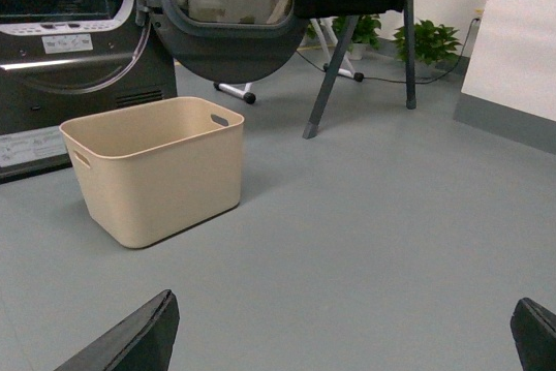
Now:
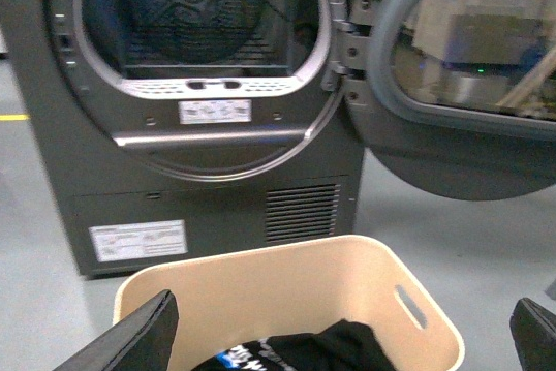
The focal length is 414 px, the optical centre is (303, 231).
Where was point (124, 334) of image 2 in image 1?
on the gripper
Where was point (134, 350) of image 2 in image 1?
on the gripper
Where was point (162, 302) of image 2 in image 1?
on the gripper
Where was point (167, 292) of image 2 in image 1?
on the gripper
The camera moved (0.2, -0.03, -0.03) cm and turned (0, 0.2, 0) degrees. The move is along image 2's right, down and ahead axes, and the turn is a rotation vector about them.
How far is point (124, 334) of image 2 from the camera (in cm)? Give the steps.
Same point in image 1: it moves with the camera, so can't triangulate
Depth by eye: about 8.1 cm
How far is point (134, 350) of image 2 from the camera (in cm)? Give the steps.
Same point in image 1: it moves with the camera, so can't triangulate
Depth by eye: about 7.9 cm
